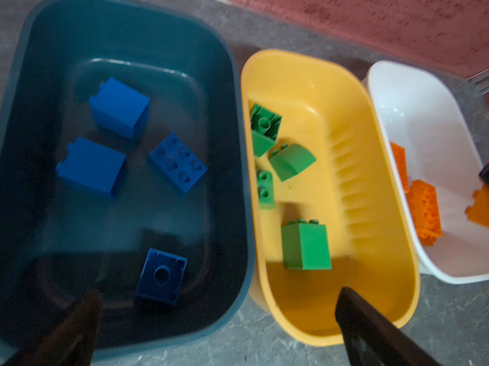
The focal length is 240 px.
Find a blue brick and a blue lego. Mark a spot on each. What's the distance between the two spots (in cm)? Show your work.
Blue brick: pixel (172, 157), depth ≈ 22.1 cm
Blue lego: pixel (120, 107), depth ≈ 20.7 cm
Gap in the image plane ≈ 5.8 cm
Depth gap = 22.1 - 20.7 = 1.4 cm
Total distance = sqrt(gap in the image plane^2 + depth gap^2) = sqrt(5.8^2 + 1.4^2) = 6.0 cm
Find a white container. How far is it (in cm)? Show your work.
Pixel: (468, 255)
Edges: (408, 66), (474, 281)
Size in the image = sqrt((474 - 408)^2 + (281 - 66)^2) = 225 px
Real size ≈ 24.6 cm
Depth = focal length * real size / size in the image = 240 * 24.6 / 225 = 26.2 cm
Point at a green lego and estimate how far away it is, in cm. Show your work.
Pixel: (305, 237)
Edges: (282, 246), (327, 243)
Size in the image = sqrt((327 - 282)^2 + (246 - 243)^2) = 45 px
Real size ≈ 4.2 cm
Depth = focal length * real size / size in the image = 240 * 4.2 / 45 = 22.4 cm
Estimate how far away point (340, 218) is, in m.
0.28
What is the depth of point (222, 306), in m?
0.16
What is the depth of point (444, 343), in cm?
28.5
